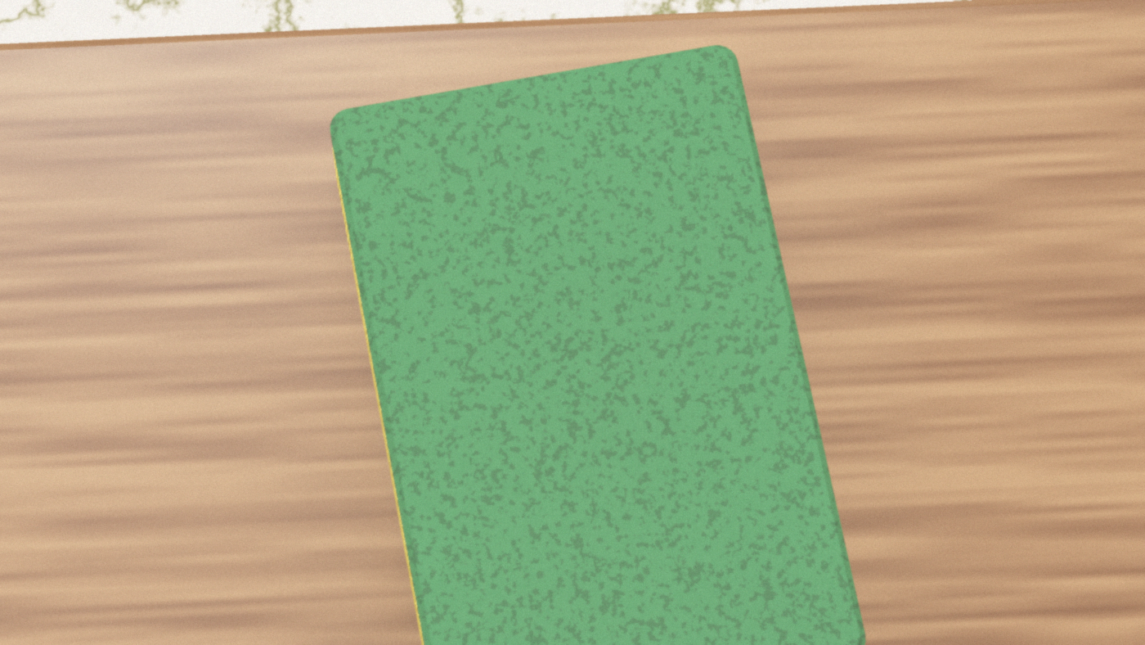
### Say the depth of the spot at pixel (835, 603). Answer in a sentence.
Relative to the camera, the spot at pixel (835, 603) sits at a depth of 0.490 m.

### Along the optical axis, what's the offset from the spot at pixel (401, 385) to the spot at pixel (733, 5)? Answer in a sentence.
The front-to-back separation from the spot at pixel (401, 385) back to the spot at pixel (733, 5) is 0.969 m.

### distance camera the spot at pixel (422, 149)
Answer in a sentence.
The spot at pixel (422, 149) has a depth from the camera of 0.510 m.

